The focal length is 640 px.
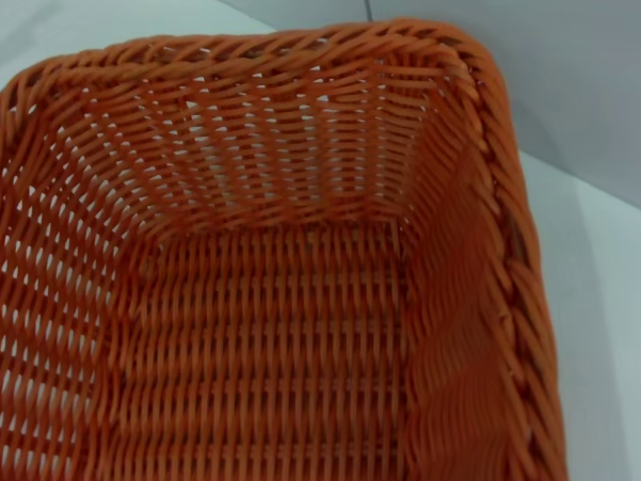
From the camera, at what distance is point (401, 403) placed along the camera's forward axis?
0.277m

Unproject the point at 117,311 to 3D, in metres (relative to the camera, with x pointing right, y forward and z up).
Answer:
(-0.099, 0.318, -0.035)

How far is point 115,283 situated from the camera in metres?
0.323

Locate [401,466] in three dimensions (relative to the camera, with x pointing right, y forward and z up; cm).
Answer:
(3.3, 26.4, -9.2)

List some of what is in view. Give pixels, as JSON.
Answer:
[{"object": "orange basket", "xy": [263, 304]}]

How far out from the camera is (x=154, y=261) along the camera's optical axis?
1.095 feet

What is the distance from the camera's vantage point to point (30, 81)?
0.270m

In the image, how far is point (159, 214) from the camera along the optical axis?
0.329 metres

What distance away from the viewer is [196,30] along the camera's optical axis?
15.77 inches

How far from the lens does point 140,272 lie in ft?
1.085

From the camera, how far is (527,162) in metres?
0.323
